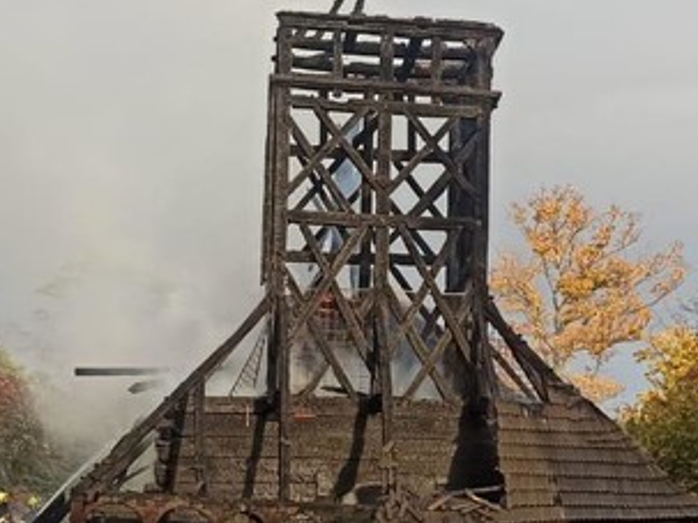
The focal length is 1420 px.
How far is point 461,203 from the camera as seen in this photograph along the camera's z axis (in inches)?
820

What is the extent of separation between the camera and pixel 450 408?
19.8m

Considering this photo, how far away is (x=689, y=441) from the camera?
3004 cm

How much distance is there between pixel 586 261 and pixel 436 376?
25.1 metres

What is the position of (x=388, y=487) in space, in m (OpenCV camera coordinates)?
(0.50, 2.77, 17.60)

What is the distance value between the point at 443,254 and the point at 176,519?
5297mm

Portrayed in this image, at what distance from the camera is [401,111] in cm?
2043

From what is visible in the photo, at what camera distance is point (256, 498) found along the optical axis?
18.1 m

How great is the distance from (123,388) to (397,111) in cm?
1453

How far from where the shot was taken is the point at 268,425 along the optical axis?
1953 centimetres

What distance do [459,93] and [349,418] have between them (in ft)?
16.1

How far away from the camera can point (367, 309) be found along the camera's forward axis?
20218 mm

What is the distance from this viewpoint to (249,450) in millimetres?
19329

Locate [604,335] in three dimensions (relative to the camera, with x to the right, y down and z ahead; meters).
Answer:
(7.93, 2.28, 43.53)

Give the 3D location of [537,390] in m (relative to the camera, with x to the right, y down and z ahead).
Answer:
(2.73, 1.85, 20.35)

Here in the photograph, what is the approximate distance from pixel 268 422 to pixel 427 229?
353 cm

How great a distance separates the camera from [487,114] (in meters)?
20.6

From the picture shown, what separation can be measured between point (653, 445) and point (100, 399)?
44.2ft
